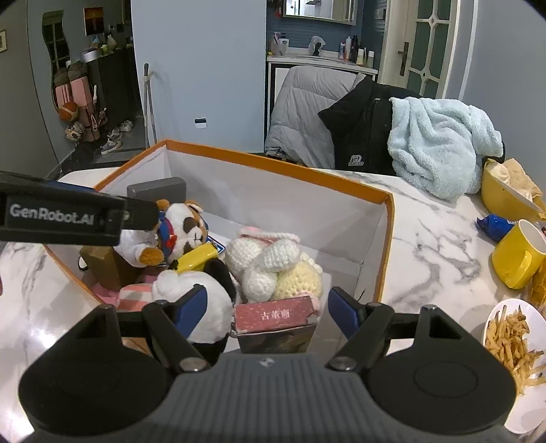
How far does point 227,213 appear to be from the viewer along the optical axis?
1.178 ft

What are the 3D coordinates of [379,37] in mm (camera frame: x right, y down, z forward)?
(796, -1386, 1321)

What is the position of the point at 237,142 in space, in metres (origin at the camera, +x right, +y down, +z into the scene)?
(-0.235, -0.666, 1.869)

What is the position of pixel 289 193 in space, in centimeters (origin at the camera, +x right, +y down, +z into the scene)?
(2.4, -4.1, 28.9)

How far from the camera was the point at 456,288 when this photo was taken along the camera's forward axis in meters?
0.287

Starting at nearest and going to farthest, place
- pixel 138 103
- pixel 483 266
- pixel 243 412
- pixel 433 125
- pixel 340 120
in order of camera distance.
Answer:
1. pixel 243 412
2. pixel 483 266
3. pixel 433 125
4. pixel 340 120
5. pixel 138 103

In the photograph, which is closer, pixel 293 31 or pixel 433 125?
pixel 433 125

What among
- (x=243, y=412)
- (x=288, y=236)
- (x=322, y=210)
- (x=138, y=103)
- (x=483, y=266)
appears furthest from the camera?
(x=138, y=103)

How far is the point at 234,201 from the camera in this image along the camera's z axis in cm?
33.7

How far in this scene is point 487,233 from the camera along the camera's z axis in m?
0.354

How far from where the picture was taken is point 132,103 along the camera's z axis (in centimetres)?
265.7

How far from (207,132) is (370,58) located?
1364mm

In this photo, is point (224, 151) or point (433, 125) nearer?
point (224, 151)

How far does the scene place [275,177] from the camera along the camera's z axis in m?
0.283

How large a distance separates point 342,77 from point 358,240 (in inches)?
25.33

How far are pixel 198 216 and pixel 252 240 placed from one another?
6.9cm

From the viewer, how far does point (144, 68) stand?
4.275 ft

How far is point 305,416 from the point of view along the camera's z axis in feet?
0.131

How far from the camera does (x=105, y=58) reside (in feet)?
6.252

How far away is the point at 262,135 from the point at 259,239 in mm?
1712

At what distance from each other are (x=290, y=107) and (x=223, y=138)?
3.871 feet

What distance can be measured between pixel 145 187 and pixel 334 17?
2.265 m

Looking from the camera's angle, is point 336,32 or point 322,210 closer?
point 322,210
